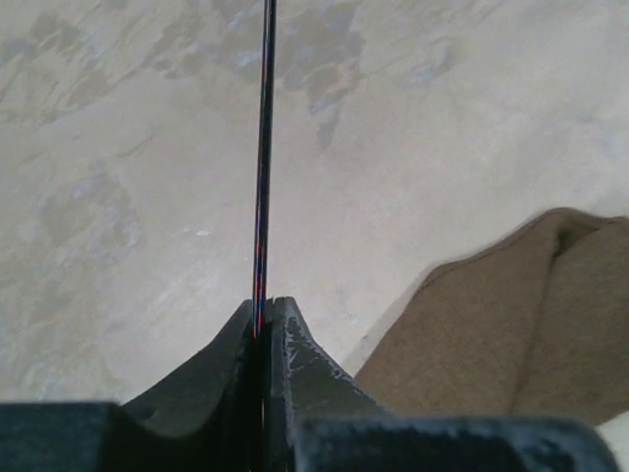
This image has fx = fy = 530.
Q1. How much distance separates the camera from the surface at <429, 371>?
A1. 31.3 centimeters

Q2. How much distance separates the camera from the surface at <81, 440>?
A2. 3.4 centimeters

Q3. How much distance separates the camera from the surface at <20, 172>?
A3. 42.3 centimeters

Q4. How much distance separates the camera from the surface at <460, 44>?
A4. 37.1 centimeters

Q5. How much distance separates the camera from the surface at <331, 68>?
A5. 38.6 centimeters

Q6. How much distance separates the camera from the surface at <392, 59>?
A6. 37.9 centimeters

